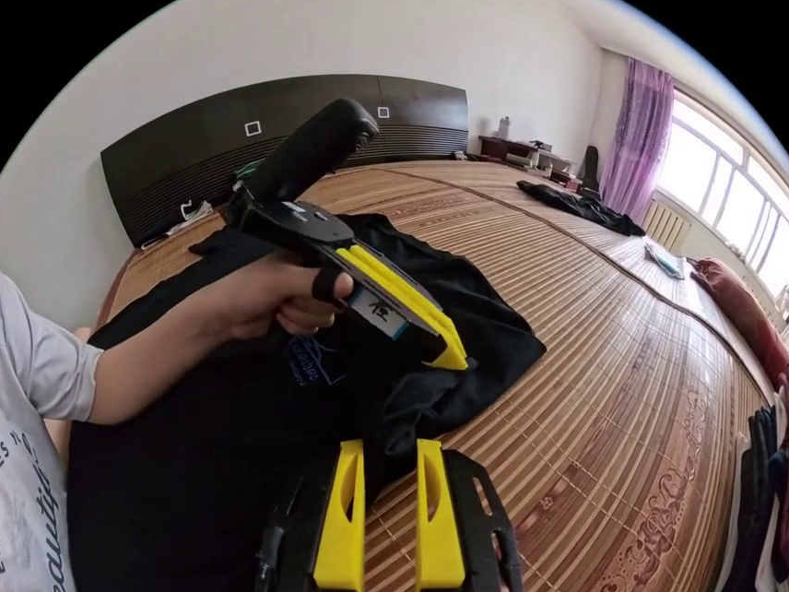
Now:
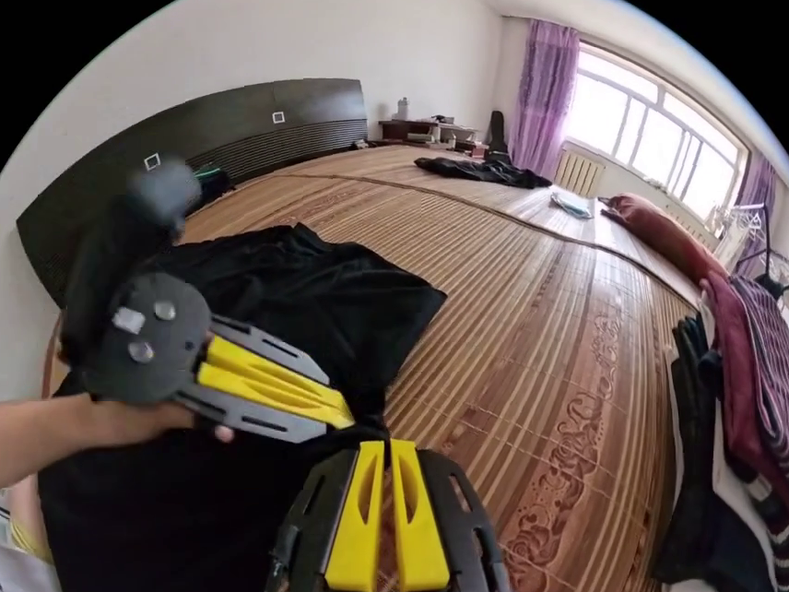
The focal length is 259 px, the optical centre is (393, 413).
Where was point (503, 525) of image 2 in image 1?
[587, 590]
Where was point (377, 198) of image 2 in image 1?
[485, 212]
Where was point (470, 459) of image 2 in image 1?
[567, 520]
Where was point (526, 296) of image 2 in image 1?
[628, 355]
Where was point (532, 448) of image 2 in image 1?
[624, 518]
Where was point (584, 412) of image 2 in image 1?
[672, 490]
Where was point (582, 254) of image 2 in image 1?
[677, 319]
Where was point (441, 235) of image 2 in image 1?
[550, 267]
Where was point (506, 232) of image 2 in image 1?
[609, 278]
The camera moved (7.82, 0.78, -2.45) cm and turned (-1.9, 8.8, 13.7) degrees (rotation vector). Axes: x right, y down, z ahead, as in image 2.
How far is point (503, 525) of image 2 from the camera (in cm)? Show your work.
Same point in image 1: (587, 590)
Lens distortion: too large to triangulate
Estimated depth ≈ 21.9 cm
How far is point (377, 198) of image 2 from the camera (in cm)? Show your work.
Same point in image 1: (485, 212)
Lens distortion: too large to triangulate
Estimated depth ≈ 65.1 cm
